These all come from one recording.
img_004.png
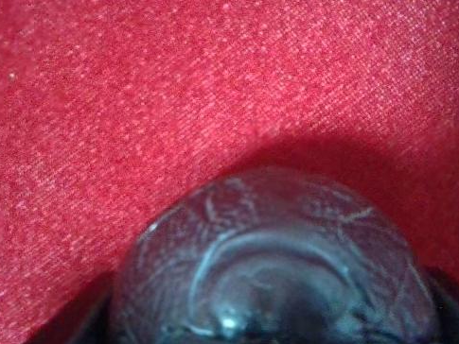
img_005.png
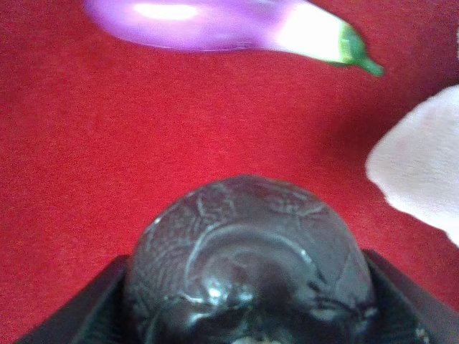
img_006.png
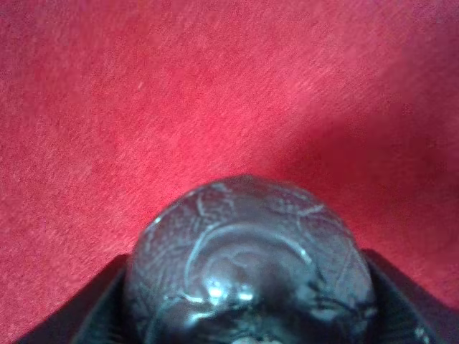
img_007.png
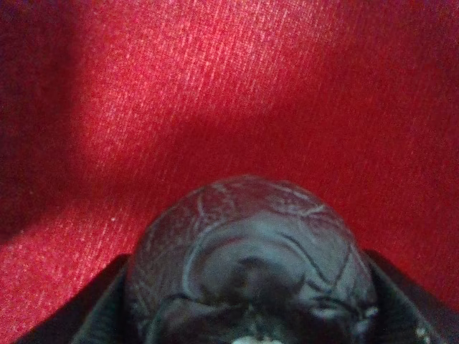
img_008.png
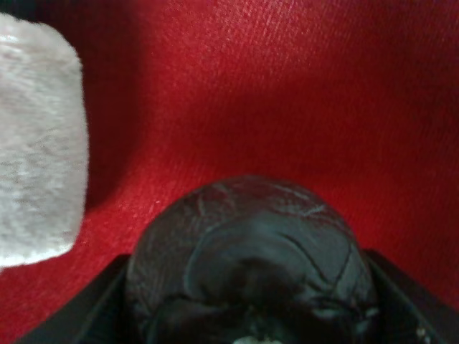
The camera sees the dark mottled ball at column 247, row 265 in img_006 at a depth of 8.2 cm.
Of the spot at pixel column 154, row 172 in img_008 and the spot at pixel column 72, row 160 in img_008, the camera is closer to the spot at pixel column 72, row 160 in img_008.
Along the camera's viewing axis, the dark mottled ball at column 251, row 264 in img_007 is 8.2 cm out.
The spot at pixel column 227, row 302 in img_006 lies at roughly 8.0 cm from the camera.
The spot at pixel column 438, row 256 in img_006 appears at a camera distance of 25.7 cm.
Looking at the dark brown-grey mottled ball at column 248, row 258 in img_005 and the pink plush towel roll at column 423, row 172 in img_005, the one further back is the pink plush towel roll.
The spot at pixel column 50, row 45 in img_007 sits 13.8 cm from the camera.
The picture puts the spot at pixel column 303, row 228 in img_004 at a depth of 8.7 cm.
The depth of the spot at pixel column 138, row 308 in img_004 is 8.8 cm.
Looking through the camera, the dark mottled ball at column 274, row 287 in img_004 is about 8.2 cm away.
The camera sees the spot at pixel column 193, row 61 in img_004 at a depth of 12.8 cm.
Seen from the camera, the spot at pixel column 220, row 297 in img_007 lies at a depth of 8.0 cm.
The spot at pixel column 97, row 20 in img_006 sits 24.6 cm from the camera.
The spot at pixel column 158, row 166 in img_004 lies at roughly 13.0 cm from the camera.
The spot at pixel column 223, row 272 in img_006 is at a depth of 8.2 cm.
